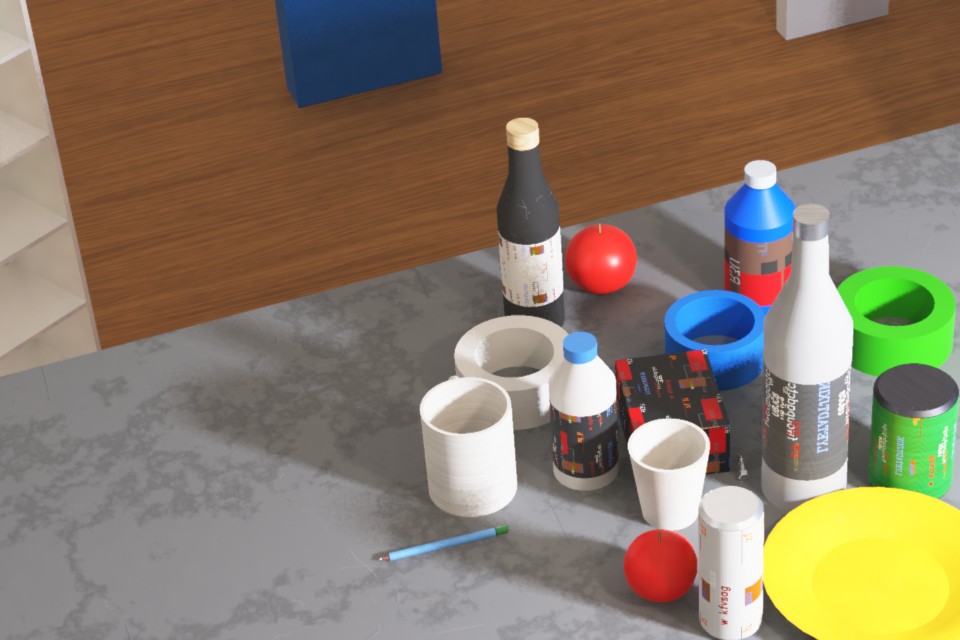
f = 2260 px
<question>Which one is closer up, the surface at (x=310, y=226) or the bottle at (x=529, y=231)?</question>
<answer>the bottle at (x=529, y=231)</answer>
<question>In this image, which is closer: the surface at (x=338, y=124) or the surface at (x=662, y=349)?</question>
<answer>the surface at (x=662, y=349)</answer>
<question>What's the z-distance of the can at (x=913, y=429) from the camera?</question>
<answer>approx. 1.96 m</answer>
